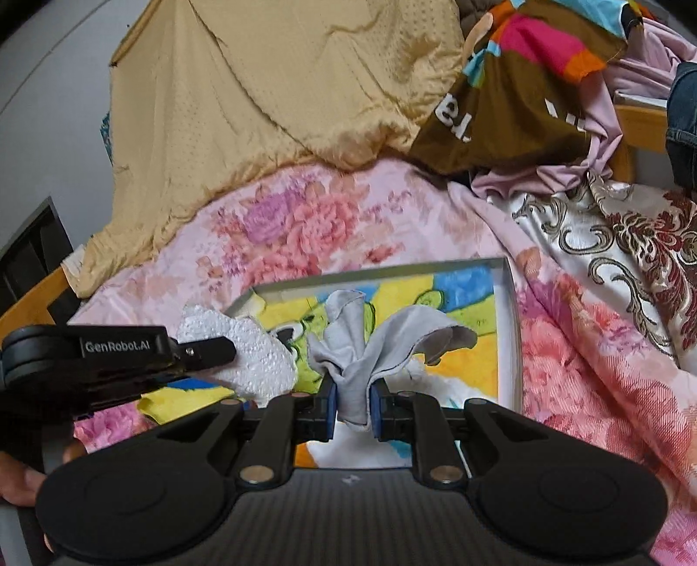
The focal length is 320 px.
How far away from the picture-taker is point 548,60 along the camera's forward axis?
0.895ft

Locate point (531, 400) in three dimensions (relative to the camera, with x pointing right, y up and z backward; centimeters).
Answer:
(13.1, -7.2, -20.3)

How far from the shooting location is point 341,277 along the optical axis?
1.309 feet

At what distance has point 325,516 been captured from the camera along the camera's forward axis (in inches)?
1.77

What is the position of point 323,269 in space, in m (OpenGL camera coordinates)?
(-0.045, 0.052, -0.502)

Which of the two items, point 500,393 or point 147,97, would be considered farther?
point 147,97

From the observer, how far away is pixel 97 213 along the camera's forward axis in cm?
105.1

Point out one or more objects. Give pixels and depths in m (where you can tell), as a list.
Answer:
- grey cloth (362, 344)
- brown multicoloured fabric (514, 87): 0.323 m
- white textured cloth (253, 357)
- shallow tray (508, 314): 0.271 m

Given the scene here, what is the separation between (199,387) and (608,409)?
0.393 m

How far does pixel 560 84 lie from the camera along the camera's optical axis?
28.1 cm

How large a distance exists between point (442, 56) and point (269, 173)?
1.456 feet

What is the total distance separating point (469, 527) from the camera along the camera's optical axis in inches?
1.59

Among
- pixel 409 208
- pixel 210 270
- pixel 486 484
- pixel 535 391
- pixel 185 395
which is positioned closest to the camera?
pixel 486 484

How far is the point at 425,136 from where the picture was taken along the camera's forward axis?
48.9 centimetres

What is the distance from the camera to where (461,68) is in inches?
18.59

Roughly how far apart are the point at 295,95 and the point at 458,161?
0.468 metres

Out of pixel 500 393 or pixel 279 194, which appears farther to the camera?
pixel 279 194

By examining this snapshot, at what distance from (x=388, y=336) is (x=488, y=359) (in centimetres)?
14.5
